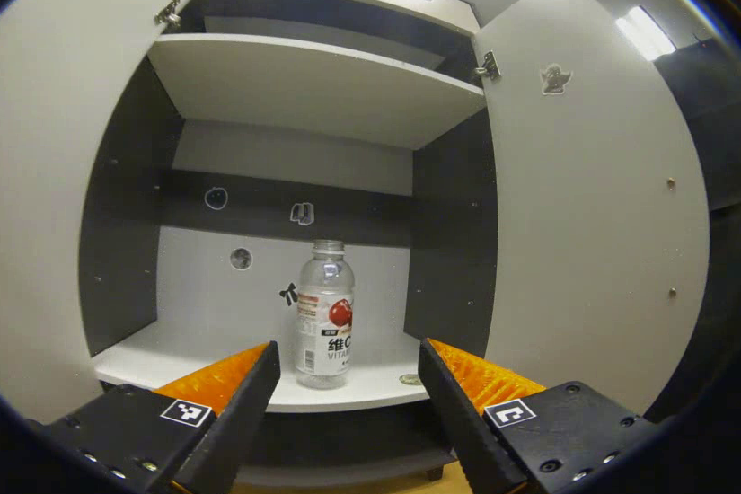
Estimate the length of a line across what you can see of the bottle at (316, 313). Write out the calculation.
True span ~ 5.7 cm
Edges: (297, 313), (352, 315)
Apparent span = sqrt((352 - 297)**2 + (315 - 313)**2) = 55 px
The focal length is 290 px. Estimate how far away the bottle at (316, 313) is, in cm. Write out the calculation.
Depth = focal length * true span / apparent span = 290 * 5.7 / 55 = 30.1 cm
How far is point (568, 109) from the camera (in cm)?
20.6
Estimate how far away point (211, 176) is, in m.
0.455
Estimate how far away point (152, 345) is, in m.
0.303
